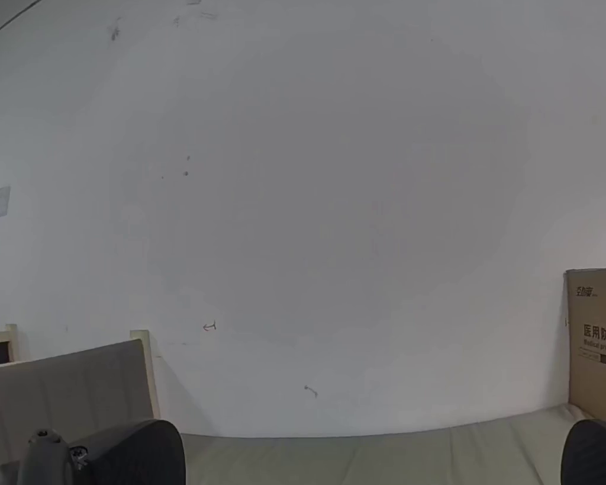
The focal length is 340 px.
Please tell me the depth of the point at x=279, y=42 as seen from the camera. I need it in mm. about 1216 mm
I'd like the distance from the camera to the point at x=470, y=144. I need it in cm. about 103.0 cm
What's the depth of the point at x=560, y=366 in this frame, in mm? about 875 mm
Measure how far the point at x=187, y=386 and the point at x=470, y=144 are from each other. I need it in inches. about 51.5 in
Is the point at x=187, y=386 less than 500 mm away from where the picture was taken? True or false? false
